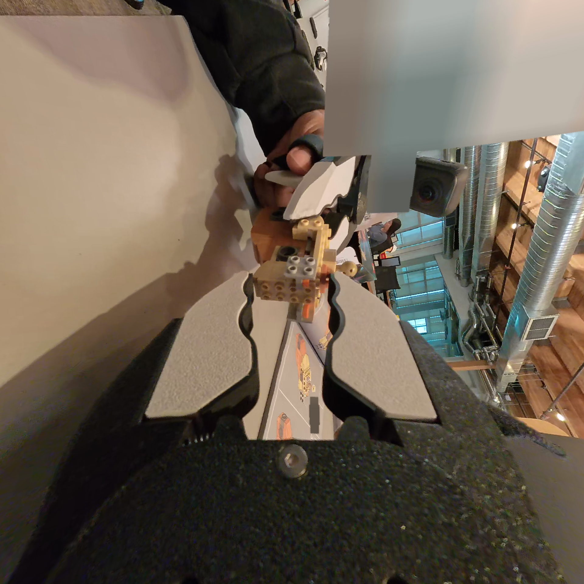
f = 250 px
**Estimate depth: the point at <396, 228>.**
I'd say 3.772 metres.

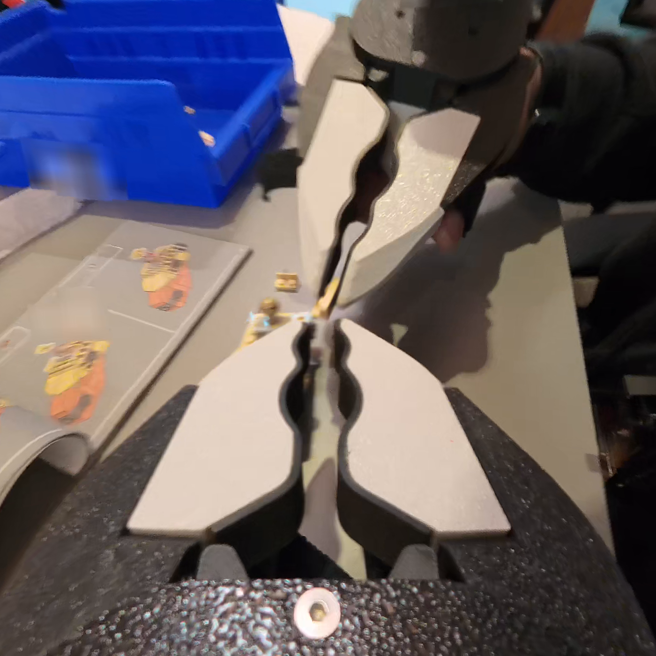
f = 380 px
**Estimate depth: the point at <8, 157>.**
I'd say 0.359 metres.

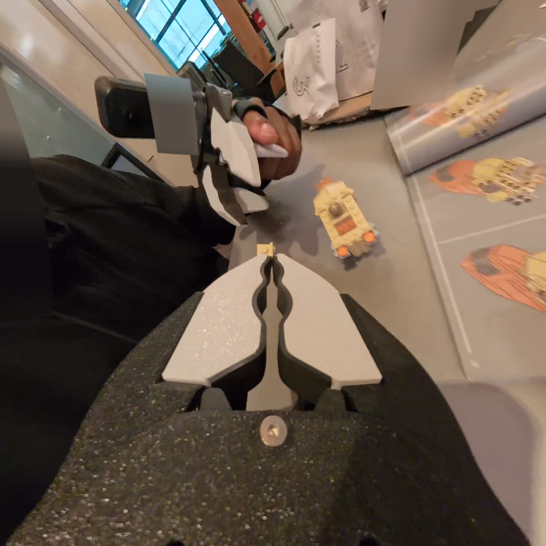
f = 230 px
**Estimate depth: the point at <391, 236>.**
I'd say 0.208 metres.

